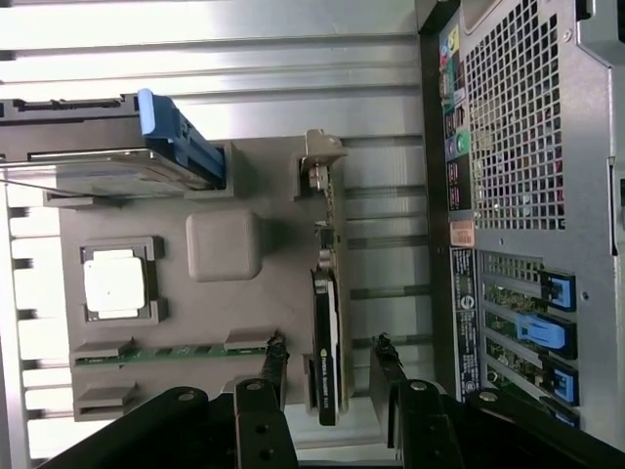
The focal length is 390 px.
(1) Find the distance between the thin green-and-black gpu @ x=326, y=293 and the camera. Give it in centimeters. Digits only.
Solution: 22.2
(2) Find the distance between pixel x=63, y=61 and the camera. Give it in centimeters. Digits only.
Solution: 29.4
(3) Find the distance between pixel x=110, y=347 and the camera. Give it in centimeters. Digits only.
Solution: 27.4
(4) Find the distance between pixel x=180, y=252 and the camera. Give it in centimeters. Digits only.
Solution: 29.3
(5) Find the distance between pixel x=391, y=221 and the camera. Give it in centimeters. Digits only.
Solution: 30.4
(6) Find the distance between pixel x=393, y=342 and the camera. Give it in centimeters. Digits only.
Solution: 30.7
